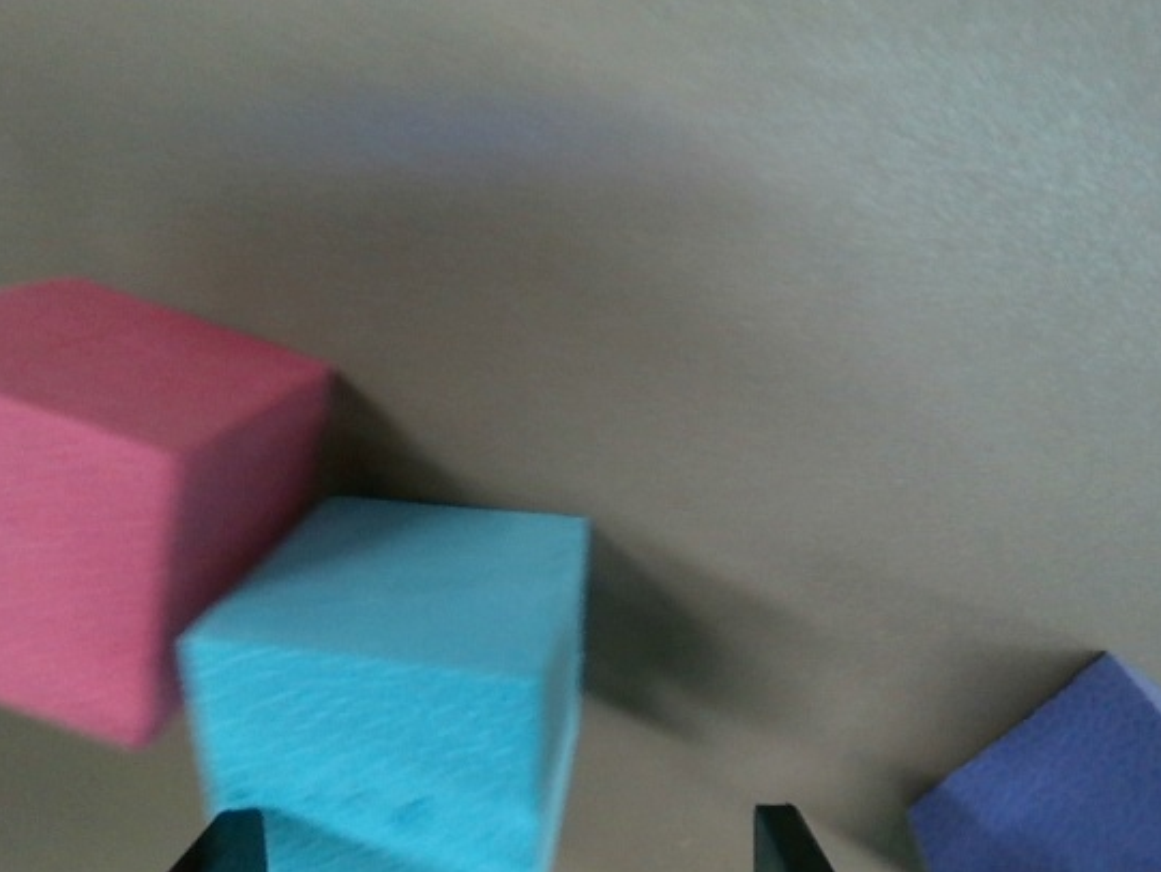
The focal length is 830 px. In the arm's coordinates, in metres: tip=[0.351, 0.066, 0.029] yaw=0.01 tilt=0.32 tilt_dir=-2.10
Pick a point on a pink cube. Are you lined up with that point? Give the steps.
Pink cube: at (93, 449)
Where the gripper would land: (512, 819)
Gap right in the image ≈ -0.054 m
Gap up in the image ≈ 0.081 m
Image right, in the arm's axes = (cos(yaw), sin(yaw)) = (cos(0.01), sin(0.01)) = (1.000, 0.010)
Image up, in the arm's axes = (-sin(yaw), cos(yaw)) = (-0.010, 1.000)
Move = gap right × image right + gap up × image up = -0.054 × (1.000, 0.010) + 0.081 × (-0.010, 1.000) = (-0.055, 0.080) m
Goal = tip + move = (0.351, 0.066) + (-0.055, 0.080) = (0.296, 0.146) m
Distance to move = √((-0.055)² + 0.080²) = 0.097 m
Lined up (within 0.02 m)? 0.097 ≥ 0.02, so no
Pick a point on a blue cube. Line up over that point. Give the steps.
Blue cube: at (383, 686)
Where the gripper would land: (512, 819)
Gap right in the image ≈ -0.014 m
Gap up in the image ≈ 0.044 m
Image right, in the arm's axes = (cos(yaw), sin(yaw)) = (cos(0.01), sin(0.01)) = (1.000, 0.010)
Image up, in the arm's axes = (-sin(yaw), cos(yaw)) = (-0.010, 1.000)
Move = gap right × image right + gap up × image up = -0.014 × (1.000, 0.010) + 0.044 × (-0.010, 1.000) = (-0.014, 0.044) m
Goal = tip + move = (0.351, 0.066) + (-0.014, 0.044) = (0.337, 0.110) m
Distance to move = √((-0.014)² + 0.044²) = 0.046 m
Already lined up (within 0.02 m)? 0.046 ≥ 0.02, so no
